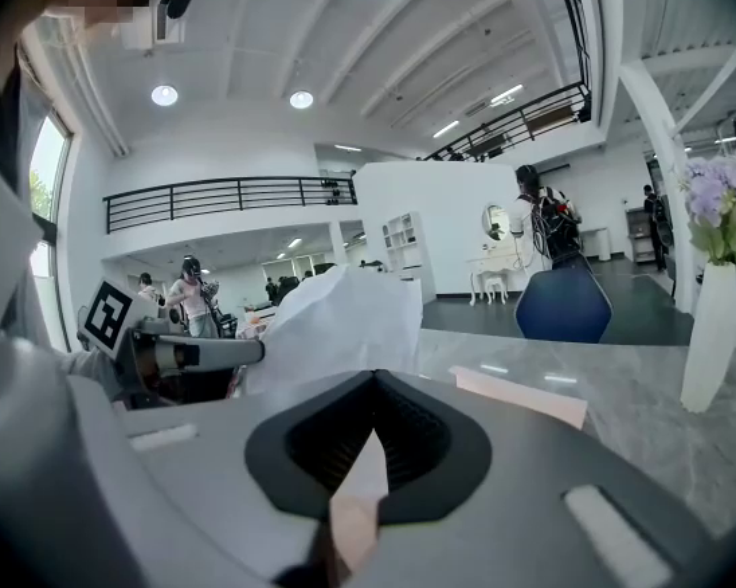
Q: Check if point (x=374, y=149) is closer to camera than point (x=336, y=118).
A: No.
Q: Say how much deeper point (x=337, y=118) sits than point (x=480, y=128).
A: 1.60 m.
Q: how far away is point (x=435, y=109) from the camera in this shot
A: 5.11 m.
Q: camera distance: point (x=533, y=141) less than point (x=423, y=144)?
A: Yes.
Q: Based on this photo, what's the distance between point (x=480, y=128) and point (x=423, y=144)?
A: 4.37 m.
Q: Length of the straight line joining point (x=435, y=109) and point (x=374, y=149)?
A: 2.71 m.
